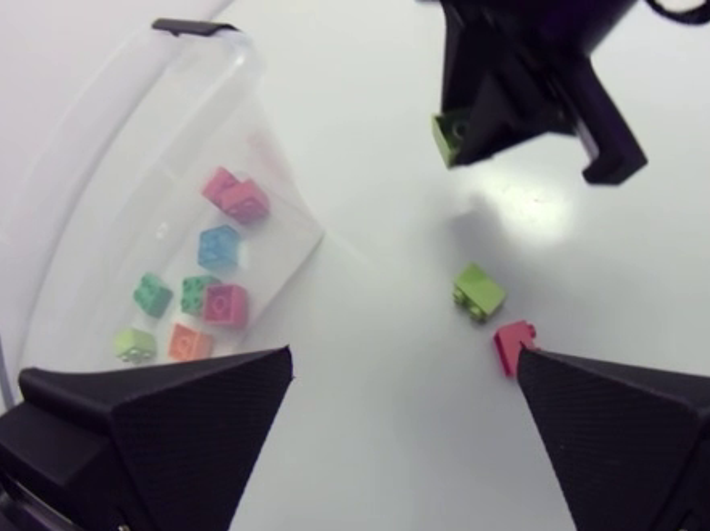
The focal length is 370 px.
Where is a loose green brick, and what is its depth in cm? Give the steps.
Pixel: (477, 292)
Edge pixels: (458, 276), (495, 311)
Apparent span = √((495 − 458)² + (311 − 276)²) = 51 px
Real span ≈ 3.3 cm
Depth = focal length × real span ÷ apparent span = 370 × 3.3 ÷ 51 = 23.9 cm
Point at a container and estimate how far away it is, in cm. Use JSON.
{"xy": [97, 209], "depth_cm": 22.6}
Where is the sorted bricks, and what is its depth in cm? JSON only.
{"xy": [237, 197], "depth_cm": 18.7}
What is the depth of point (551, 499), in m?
0.199
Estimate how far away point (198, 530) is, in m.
0.050
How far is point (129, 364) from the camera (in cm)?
16.5
